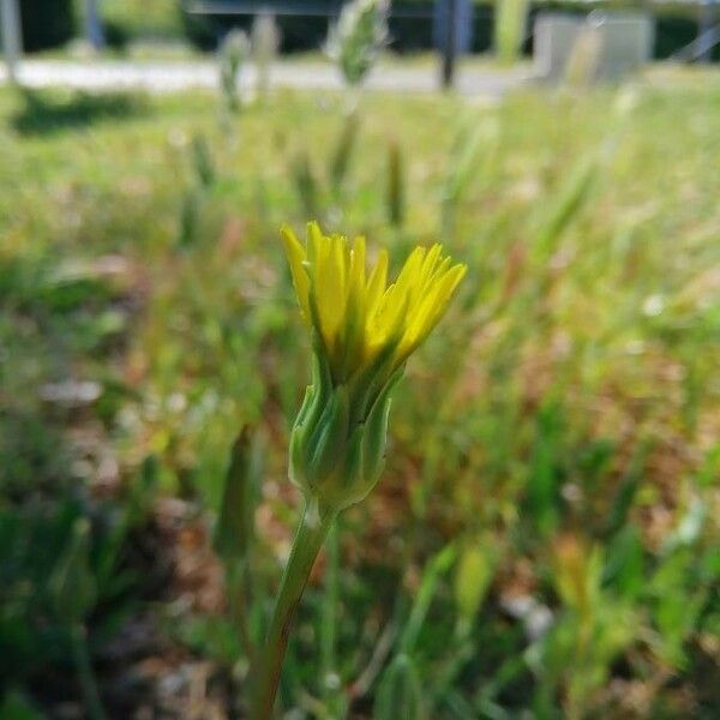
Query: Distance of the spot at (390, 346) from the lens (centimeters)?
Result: 14.8
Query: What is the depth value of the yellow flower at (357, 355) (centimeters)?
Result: 15.0
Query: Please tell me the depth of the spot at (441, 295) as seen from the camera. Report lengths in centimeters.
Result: 14.4
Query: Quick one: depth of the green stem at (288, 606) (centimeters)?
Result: 15.8
